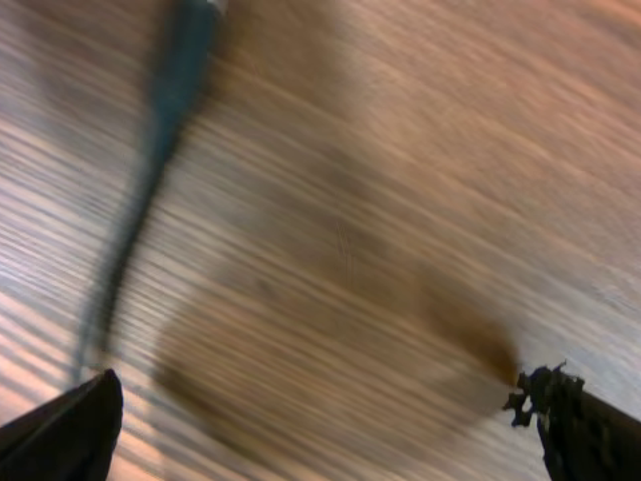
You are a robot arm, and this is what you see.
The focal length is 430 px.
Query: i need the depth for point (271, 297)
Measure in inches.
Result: ~4.1 in
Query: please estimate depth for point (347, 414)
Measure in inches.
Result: ~4.2 in
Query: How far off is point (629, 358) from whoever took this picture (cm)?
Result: ~10.0 cm
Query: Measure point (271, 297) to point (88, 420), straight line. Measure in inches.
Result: ~1.7 in
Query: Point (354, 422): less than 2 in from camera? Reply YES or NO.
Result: NO
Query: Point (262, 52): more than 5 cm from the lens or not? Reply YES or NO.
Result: YES
